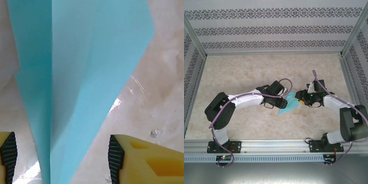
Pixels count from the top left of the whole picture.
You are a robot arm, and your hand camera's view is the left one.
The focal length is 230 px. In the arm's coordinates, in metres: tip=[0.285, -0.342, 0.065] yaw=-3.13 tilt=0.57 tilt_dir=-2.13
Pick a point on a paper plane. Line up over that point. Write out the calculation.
Paper plane: at (79, 36)
Going straight down, the gripper lands at: (36, 117)
Error right in the picture: about 0.028 m
Error up in the picture: about 0.052 m
Picture right, in the arm's axes = (cos(yaw), sin(yaw)) = (cos(-3.13), sin(-3.13)) = (-1.000, -0.012)
Picture up, in the arm's axes = (-sin(yaw), cos(yaw)) = (0.012, -1.000)
Move = error right * picture right + error up * picture up = 0.028 * (-1.000, -0.012) + 0.052 * (0.012, -1.000) = (-0.027, -0.052) m
New position = tip + move = (0.285, -0.342) + (-0.027, -0.052) = (0.258, -0.394) m
Distance to move = sqrt((-0.027)^2 + (-0.052)^2) = 0.059 m
Lined up already (within 0.02 m)? 0.059 >= 0.02, so no
